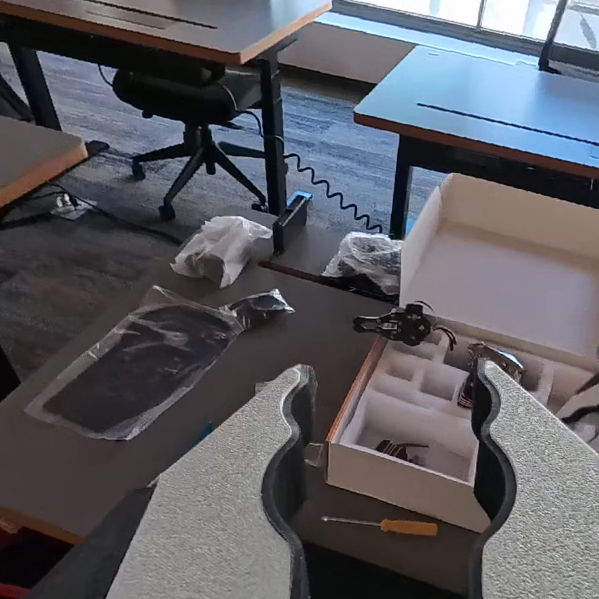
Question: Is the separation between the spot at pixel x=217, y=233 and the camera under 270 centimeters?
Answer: yes

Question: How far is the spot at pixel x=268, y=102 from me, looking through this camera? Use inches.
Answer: About 88.5 inches.

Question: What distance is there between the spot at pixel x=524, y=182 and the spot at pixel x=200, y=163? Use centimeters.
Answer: The distance is about 144.2 centimeters.

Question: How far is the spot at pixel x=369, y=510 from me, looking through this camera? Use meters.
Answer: It's about 0.662 meters away.

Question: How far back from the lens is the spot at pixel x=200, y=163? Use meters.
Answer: Somewhere near 2.666 meters.

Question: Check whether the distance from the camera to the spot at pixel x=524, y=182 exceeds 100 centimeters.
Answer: yes

